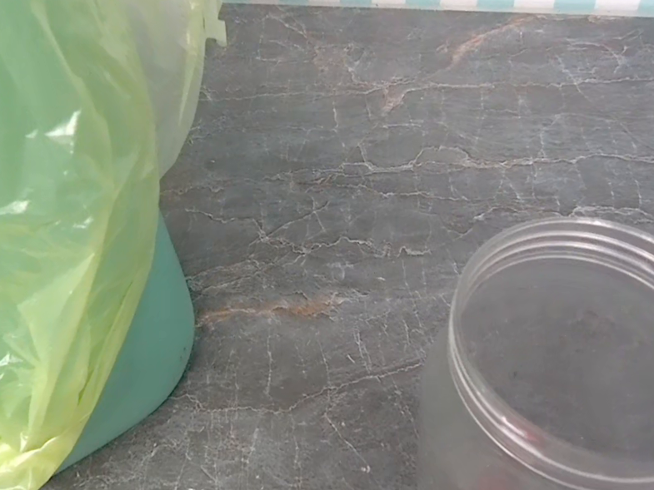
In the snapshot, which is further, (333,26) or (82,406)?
(333,26)

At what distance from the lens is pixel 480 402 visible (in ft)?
0.43

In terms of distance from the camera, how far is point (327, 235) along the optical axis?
327mm

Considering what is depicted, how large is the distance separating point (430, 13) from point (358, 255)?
0.24 metres

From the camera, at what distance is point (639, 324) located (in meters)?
0.14

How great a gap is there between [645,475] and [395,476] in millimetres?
138

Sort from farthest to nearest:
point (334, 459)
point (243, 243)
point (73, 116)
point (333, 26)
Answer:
1. point (333, 26)
2. point (243, 243)
3. point (334, 459)
4. point (73, 116)

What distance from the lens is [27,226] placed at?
5.35 inches

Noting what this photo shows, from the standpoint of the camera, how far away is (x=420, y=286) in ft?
0.99

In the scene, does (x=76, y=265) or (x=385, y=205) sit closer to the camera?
(x=76, y=265)

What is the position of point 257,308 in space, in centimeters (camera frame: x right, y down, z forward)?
(-3.9, 3.2, 30.1)

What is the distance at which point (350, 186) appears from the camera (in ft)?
1.15

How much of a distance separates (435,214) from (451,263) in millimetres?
34

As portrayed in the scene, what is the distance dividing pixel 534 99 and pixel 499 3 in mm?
145

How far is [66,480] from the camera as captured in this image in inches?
9.89

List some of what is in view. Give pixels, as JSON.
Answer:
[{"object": "empty jar", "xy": [592, 381]}]

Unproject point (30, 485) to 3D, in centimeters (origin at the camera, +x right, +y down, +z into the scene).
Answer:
(-10.4, 7.8, 18.7)

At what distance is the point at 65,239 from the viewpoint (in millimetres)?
141
